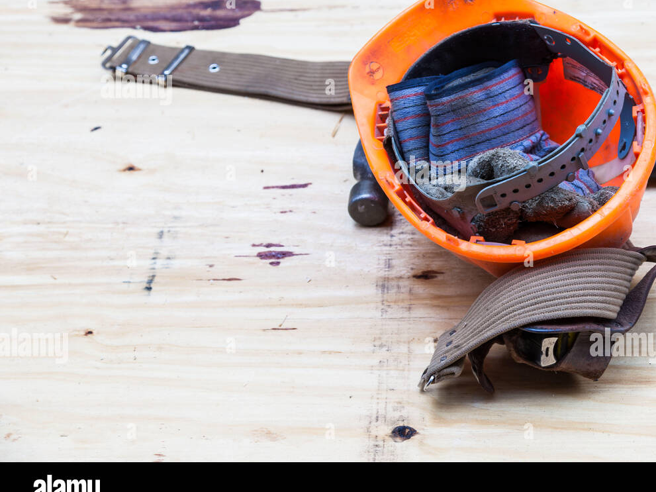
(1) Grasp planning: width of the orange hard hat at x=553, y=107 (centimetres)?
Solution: Just about 22 centimetres.
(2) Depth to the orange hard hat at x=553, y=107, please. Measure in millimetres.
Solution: About 1104 millimetres from the camera.
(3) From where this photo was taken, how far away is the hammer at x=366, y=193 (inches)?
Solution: Somewhere near 43 inches.
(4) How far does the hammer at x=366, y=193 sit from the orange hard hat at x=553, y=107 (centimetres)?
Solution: Around 18 centimetres.
